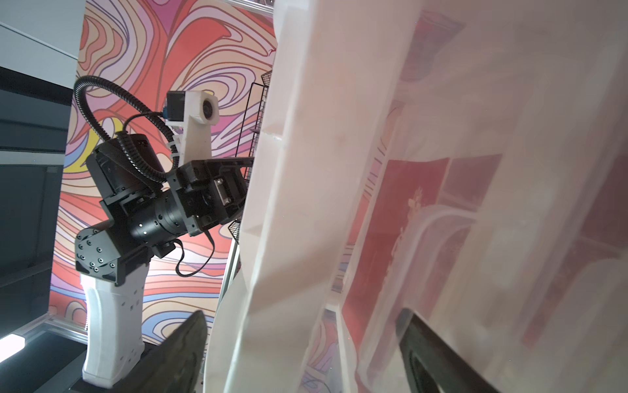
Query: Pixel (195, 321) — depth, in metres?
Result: around 0.082 m
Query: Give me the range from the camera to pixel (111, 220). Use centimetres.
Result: around 27.4 cm
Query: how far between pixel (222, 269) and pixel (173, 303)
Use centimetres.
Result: around 19.3 cm
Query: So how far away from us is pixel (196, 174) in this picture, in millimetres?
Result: around 227 mm
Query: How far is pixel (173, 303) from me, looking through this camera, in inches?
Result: around 27.4 in
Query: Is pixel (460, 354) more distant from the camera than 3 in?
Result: yes
